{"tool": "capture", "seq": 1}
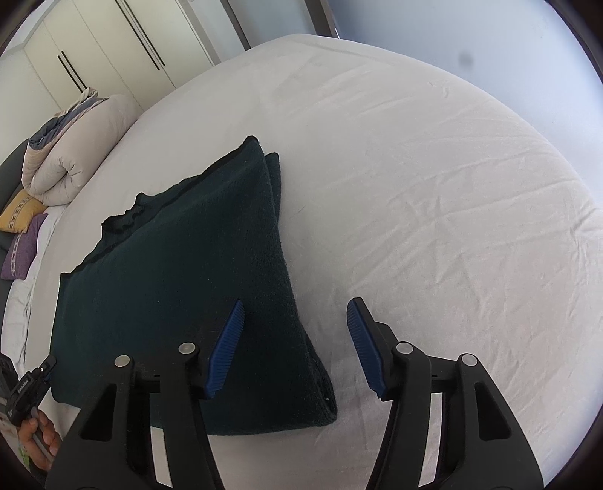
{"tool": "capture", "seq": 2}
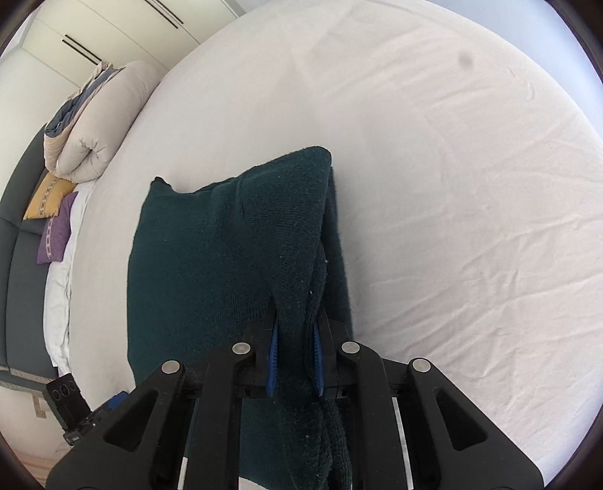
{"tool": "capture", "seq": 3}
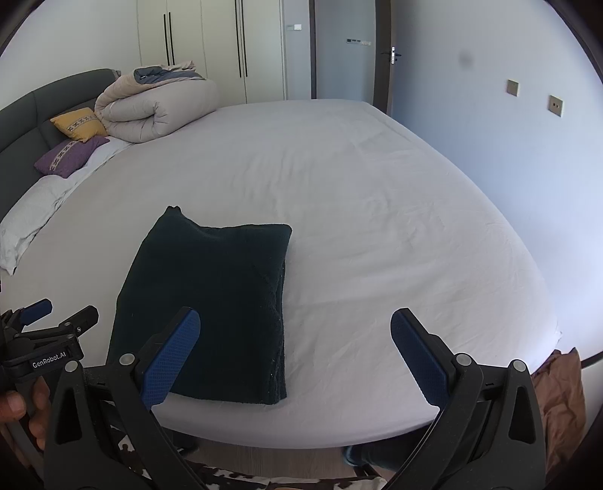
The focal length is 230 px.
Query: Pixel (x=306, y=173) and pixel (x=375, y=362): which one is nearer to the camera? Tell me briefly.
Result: Going with pixel (x=375, y=362).
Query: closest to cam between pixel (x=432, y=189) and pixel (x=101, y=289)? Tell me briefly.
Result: Pixel (x=101, y=289) is nearer the lens.
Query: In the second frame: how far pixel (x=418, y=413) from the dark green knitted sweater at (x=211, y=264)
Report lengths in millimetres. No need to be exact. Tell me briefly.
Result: About 141 mm.
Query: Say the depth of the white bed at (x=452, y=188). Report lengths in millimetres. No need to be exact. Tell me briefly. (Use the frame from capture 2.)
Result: That's 126 mm.
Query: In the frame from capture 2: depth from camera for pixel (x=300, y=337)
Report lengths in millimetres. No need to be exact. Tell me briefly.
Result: I'd say 94 mm.
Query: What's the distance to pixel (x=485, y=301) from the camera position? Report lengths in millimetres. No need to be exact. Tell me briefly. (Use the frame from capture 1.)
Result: It's roughly 103 mm from the lens.
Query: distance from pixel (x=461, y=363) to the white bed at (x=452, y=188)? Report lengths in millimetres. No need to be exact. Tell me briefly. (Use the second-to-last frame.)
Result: I'd say 107 mm.
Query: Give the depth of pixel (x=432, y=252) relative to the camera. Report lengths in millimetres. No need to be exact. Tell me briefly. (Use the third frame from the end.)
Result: 133 mm from the camera.
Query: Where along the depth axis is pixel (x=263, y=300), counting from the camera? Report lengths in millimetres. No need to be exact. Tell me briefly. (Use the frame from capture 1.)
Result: Its depth is about 128 mm.
